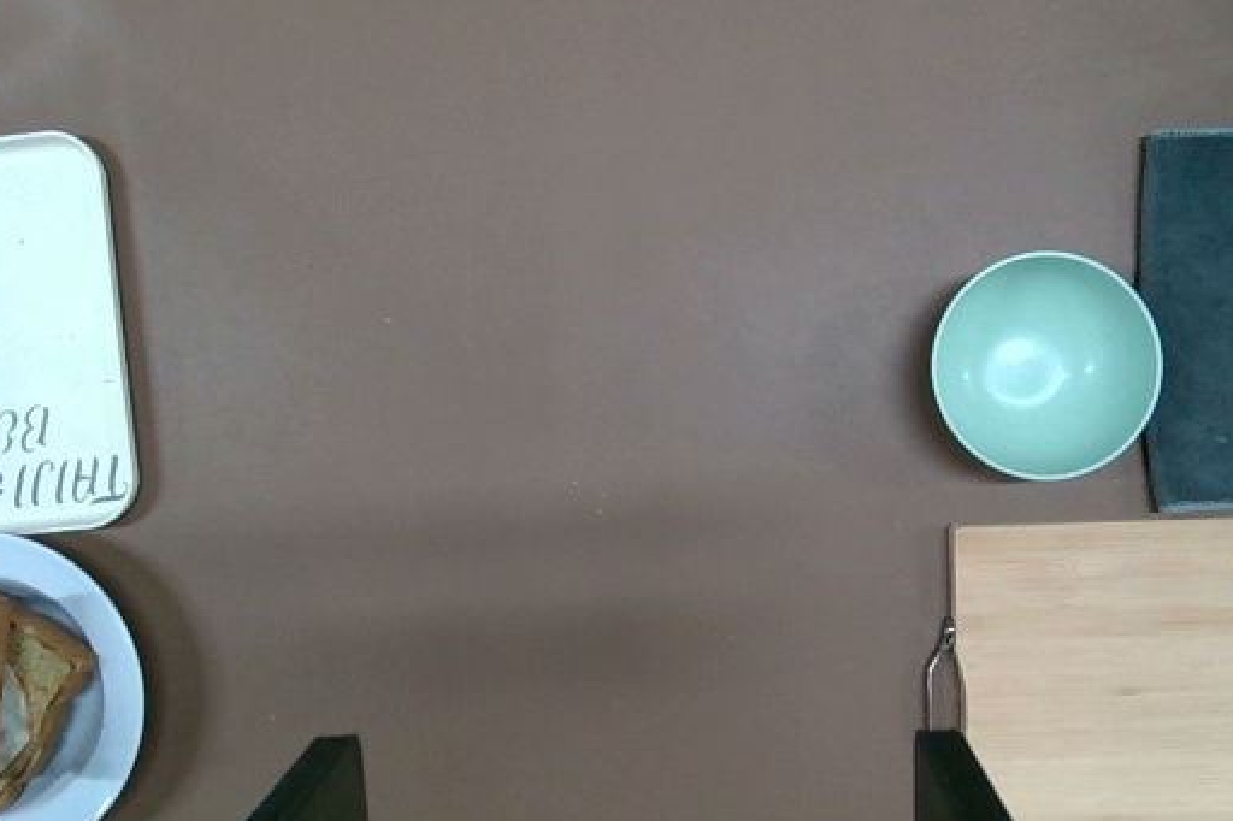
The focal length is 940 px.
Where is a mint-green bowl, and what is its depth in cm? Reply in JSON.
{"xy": [1048, 357], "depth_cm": 57.9}
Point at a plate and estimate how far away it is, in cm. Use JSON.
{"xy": [75, 790], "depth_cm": 60.2}
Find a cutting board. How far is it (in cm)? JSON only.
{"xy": [1161, 718], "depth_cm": 57.6}
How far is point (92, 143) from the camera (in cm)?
62.2
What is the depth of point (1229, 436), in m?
0.583
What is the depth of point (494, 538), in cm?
61.0
